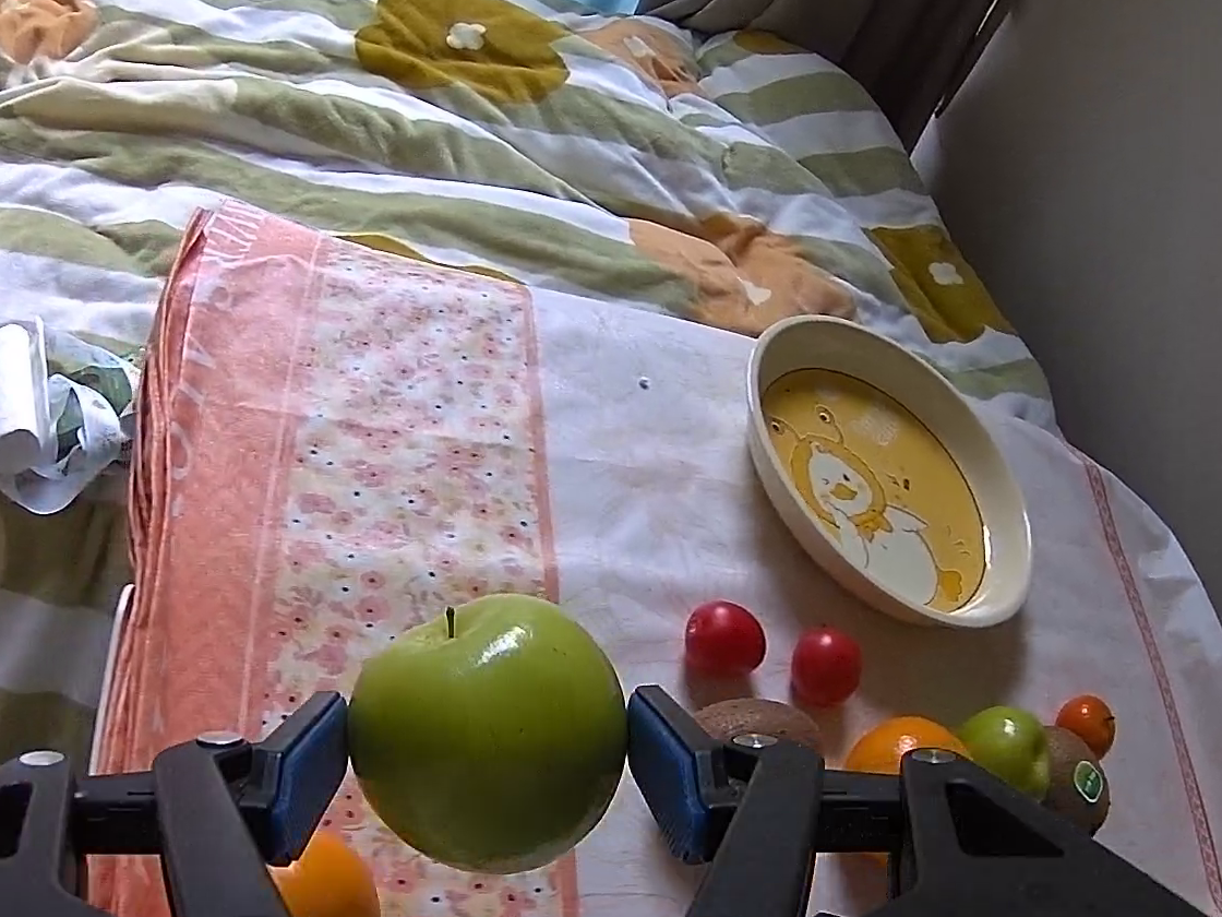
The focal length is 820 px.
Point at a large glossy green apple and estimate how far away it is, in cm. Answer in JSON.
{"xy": [489, 731], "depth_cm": 12.9}
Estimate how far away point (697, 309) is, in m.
0.74
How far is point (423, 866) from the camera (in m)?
0.25
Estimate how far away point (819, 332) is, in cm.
43.2
